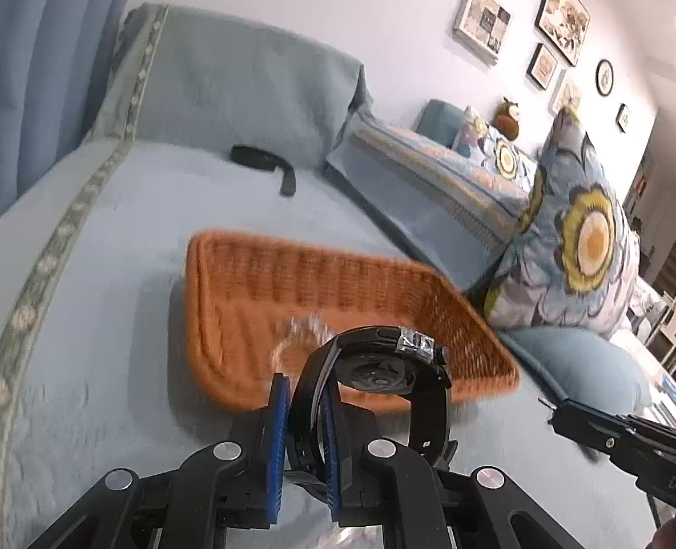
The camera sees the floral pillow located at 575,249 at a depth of 461 mm.
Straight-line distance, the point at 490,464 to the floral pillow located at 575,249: 371 mm.
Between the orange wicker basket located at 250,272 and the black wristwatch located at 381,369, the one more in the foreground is the black wristwatch.
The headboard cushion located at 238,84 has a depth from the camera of 918 mm.
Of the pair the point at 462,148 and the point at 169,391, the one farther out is the point at 462,148.
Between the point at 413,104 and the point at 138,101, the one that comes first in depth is the point at 138,101.
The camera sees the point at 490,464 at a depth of 266 mm.
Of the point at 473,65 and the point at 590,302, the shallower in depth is the point at 590,302.
